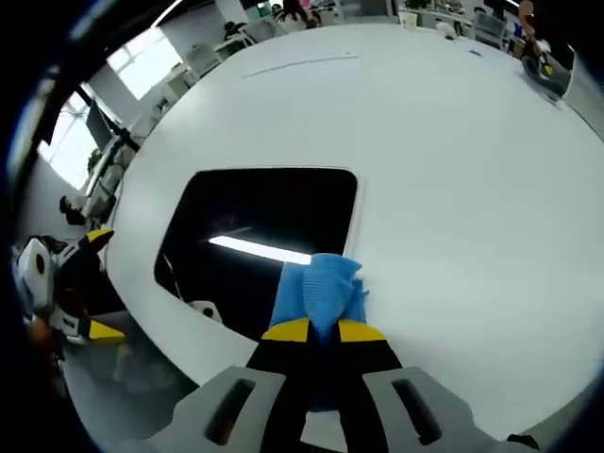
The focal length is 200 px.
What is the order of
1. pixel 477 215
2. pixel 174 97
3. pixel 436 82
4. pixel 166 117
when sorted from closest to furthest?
pixel 477 215 → pixel 436 82 → pixel 166 117 → pixel 174 97

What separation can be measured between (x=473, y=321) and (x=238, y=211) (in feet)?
0.755

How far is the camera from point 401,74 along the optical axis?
0.234 meters

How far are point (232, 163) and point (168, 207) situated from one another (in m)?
0.128

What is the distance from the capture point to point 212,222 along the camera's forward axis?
19.4 centimetres

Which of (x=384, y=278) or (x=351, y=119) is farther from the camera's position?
(x=351, y=119)

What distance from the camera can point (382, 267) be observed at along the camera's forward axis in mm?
139

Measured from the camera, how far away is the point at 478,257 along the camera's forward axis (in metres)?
0.118

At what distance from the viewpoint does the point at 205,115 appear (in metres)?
0.345

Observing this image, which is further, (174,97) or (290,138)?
(174,97)

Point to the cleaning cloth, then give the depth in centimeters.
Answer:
(320, 291), 10.7 centimeters

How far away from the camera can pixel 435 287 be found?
0.122 m

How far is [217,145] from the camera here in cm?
26.4

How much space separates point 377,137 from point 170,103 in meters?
5.096

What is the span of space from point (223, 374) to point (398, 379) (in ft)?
0.203

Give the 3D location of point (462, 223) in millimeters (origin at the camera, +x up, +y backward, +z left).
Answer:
(7, -131, -125)

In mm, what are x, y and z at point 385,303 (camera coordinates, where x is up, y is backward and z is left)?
(-51, -128, -52)

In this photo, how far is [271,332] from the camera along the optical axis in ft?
0.291
